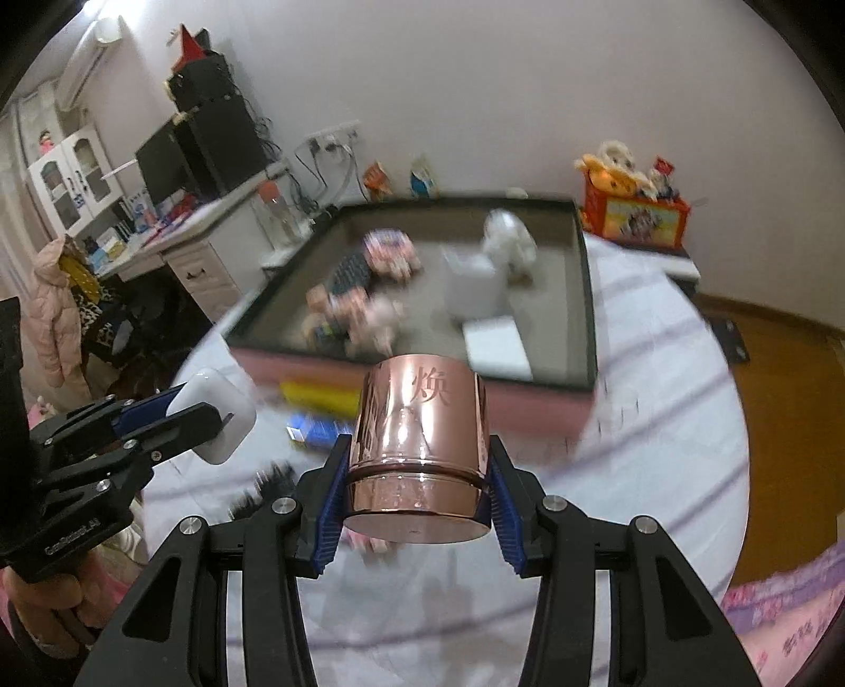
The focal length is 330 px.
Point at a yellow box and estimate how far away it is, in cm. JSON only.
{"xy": [316, 397], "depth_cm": 23.0}
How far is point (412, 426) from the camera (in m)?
0.09
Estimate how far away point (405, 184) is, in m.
1.11
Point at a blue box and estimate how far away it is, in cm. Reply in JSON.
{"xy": [313, 431], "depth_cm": 21.9}
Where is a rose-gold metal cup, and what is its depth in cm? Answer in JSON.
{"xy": [419, 438], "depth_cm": 8.9}
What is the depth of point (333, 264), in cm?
37.4
